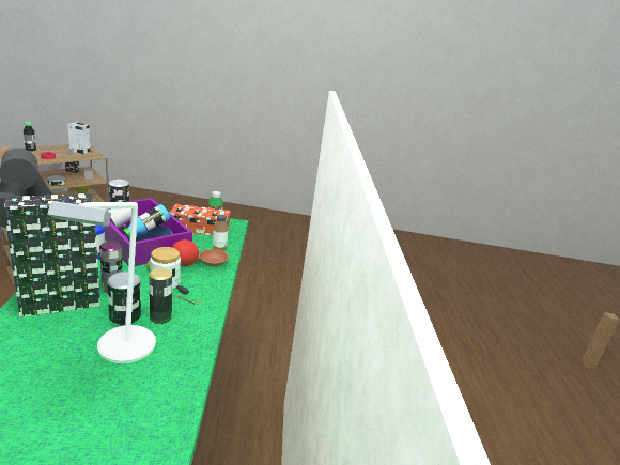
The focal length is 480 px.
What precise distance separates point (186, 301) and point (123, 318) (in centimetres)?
17.8

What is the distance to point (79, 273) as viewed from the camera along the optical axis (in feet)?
3.776

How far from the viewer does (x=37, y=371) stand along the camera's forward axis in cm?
99.1

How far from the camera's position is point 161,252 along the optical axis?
1.302 m

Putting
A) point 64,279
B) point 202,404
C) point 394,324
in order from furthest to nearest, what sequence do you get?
point 64,279 → point 202,404 → point 394,324

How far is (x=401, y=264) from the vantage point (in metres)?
0.530

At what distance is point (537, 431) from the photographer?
7.415ft

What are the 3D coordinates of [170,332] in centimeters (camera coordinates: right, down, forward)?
(-33.6, 24.2, 115.7)

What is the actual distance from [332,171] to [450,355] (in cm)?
184.8

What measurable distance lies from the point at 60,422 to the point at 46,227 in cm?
42.8

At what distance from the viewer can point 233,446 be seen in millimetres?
1959

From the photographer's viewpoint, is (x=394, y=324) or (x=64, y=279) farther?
(x=64, y=279)

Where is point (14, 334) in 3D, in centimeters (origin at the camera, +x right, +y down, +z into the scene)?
(-66.8, 22.9, 108.2)

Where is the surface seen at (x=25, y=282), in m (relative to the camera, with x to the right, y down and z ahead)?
(-0.658, 0.116, 1.105)

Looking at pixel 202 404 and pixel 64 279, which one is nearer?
pixel 202 404

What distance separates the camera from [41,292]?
113.1cm

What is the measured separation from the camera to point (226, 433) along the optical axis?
2011mm

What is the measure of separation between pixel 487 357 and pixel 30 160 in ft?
8.093

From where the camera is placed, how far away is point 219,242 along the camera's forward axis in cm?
154.2

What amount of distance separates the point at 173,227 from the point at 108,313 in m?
0.437

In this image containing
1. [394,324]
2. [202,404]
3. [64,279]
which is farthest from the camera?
[64,279]

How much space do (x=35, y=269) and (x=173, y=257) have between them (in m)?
0.325
